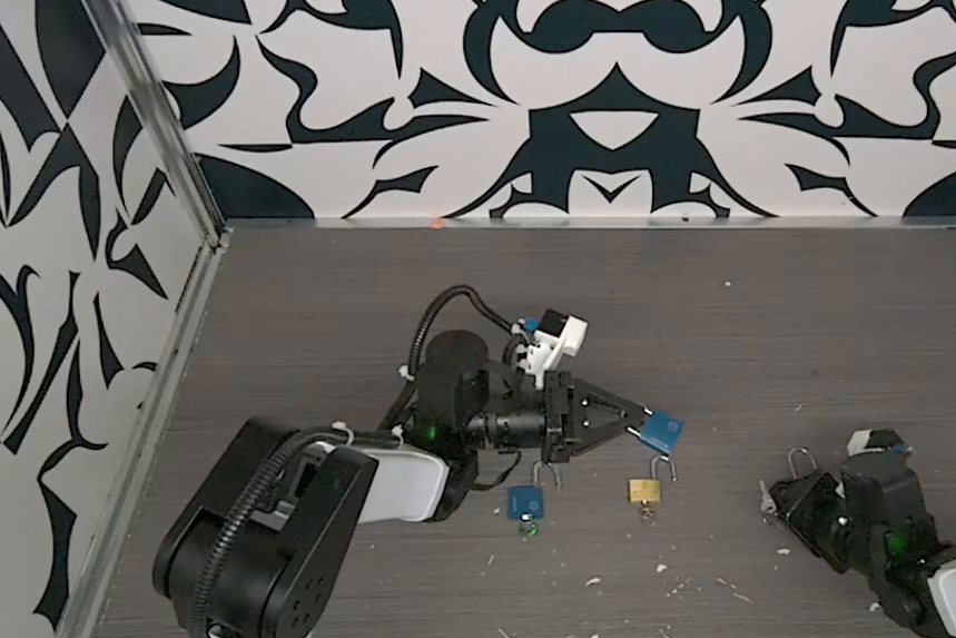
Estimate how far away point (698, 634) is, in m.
0.870
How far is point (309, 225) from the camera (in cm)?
128.1
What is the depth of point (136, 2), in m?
1.007
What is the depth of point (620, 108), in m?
1.151
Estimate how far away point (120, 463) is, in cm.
105.2
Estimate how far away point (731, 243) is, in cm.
126.9
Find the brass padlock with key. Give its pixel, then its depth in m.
(644, 496), 0.965 m
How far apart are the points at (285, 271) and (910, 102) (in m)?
0.912
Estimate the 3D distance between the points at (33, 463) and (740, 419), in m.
0.791
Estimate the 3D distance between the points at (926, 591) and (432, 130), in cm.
83.9
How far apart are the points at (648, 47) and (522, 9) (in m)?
0.166
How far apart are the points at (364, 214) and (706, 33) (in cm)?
56.8
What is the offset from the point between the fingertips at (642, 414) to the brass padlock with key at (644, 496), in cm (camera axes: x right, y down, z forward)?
1.3, 10.8, 12.3
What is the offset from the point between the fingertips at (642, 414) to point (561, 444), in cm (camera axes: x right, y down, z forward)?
-8.1, 2.6, -2.3
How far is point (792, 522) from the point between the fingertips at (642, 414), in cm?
18.5
